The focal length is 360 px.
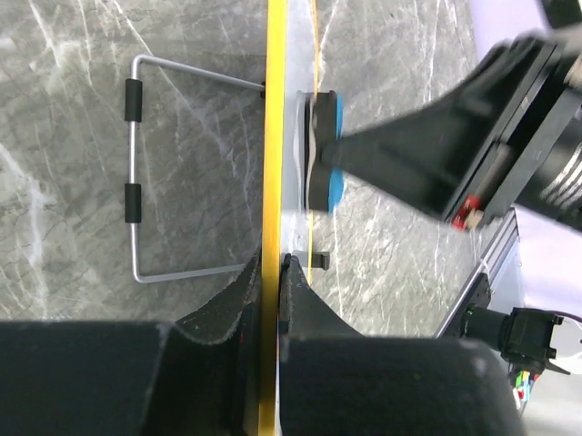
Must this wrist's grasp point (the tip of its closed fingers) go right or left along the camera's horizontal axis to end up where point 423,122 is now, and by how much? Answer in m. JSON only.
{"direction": "right", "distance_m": 0.079}

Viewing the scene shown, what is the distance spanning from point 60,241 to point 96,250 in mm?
21

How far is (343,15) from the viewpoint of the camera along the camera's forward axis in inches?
14.14

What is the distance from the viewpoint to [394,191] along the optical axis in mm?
207

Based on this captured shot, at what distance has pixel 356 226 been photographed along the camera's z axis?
0.398 m

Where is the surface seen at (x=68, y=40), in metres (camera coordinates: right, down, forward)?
(-0.130, -0.106, 0.207)

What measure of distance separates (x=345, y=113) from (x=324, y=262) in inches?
6.20

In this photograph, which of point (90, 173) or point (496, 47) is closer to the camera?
point (496, 47)

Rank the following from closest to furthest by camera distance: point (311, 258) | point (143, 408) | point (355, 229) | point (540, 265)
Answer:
1. point (143, 408)
2. point (311, 258)
3. point (355, 229)
4. point (540, 265)

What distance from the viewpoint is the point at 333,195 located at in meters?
0.227

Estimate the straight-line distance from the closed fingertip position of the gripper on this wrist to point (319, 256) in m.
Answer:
0.209

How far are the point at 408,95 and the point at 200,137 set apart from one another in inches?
11.80

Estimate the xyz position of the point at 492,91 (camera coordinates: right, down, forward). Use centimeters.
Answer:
(10.1, -6.4, 17.5)

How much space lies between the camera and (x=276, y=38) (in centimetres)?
11.8

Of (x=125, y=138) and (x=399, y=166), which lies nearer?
(x=399, y=166)

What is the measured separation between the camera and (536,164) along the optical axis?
171 mm

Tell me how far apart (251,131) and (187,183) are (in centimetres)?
7.2

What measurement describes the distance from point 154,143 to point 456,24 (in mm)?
499

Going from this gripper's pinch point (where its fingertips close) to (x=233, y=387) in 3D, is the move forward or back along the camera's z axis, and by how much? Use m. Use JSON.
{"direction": "back", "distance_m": 0.091}

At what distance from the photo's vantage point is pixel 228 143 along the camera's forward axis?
0.931 feet

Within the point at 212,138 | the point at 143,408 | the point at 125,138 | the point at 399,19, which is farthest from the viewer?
the point at 399,19

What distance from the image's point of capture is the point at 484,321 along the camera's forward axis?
577mm

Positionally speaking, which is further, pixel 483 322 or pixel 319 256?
pixel 483 322

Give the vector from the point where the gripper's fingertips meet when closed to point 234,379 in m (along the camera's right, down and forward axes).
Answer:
(-0.003, 0.007, -0.094)

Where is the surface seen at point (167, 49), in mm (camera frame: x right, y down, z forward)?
(-85, -119, 245)

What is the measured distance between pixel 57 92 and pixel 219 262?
0.157 meters

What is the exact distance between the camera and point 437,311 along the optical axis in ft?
1.809
